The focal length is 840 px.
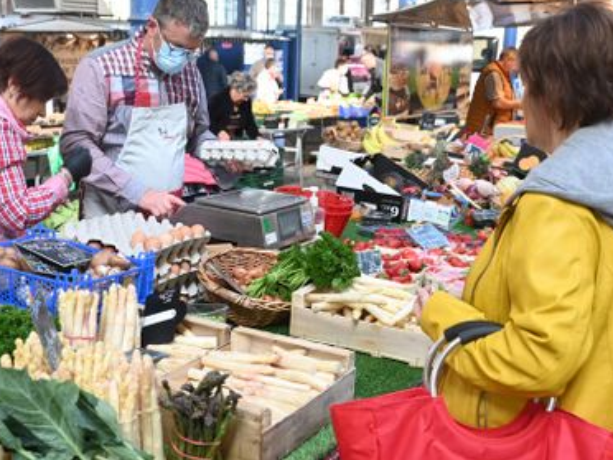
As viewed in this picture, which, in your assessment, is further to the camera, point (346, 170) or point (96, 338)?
point (346, 170)

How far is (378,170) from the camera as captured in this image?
583 cm

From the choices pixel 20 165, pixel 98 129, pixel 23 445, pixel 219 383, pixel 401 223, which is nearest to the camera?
pixel 23 445

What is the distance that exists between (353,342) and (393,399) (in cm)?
105

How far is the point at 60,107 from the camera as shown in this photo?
12556 millimetres

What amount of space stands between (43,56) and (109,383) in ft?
5.29

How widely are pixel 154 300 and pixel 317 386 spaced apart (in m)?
0.62

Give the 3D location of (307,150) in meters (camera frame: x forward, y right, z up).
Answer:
(13.83, 0.01, 1.29)

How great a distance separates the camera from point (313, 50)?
21.9 metres

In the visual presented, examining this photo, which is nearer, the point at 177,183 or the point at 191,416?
the point at 191,416

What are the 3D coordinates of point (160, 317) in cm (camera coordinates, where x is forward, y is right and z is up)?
(265, -47, -28)

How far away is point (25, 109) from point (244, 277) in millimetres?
1033

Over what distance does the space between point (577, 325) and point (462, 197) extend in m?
3.91

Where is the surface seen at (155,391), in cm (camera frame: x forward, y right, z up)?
(195, -36, -38)

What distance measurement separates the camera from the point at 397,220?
5154 millimetres

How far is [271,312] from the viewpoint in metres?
3.06

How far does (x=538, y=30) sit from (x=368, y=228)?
3.00 m

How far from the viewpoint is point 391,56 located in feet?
31.2

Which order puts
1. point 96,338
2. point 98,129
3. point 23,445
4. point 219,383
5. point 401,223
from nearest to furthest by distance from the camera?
1. point 23,445
2. point 219,383
3. point 96,338
4. point 98,129
5. point 401,223

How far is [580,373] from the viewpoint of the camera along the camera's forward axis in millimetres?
1912

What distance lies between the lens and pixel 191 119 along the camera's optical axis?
448 cm

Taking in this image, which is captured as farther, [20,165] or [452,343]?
[20,165]

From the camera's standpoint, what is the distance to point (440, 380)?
2.04 meters
